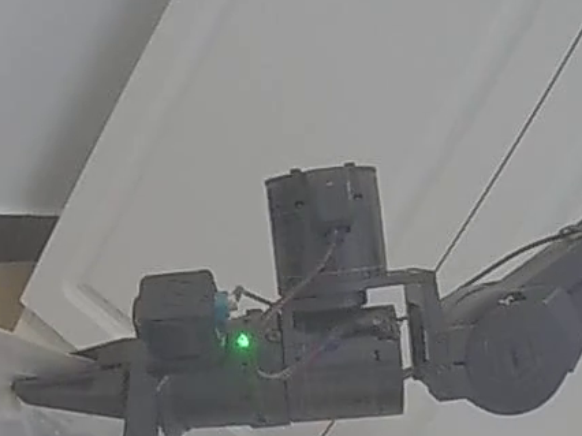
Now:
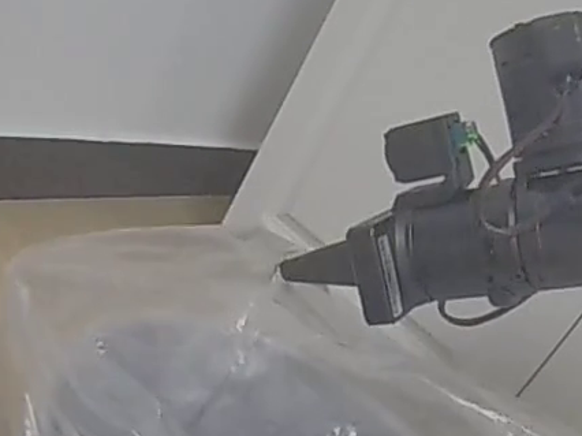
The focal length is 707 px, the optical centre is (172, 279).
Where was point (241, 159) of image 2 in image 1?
[40, 227]
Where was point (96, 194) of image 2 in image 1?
out of view
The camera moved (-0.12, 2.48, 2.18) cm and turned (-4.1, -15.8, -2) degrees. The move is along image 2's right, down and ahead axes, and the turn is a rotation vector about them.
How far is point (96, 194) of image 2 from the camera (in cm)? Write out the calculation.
In image 1: out of view, so can't triangulate
Depth by eye: about 100.2 cm
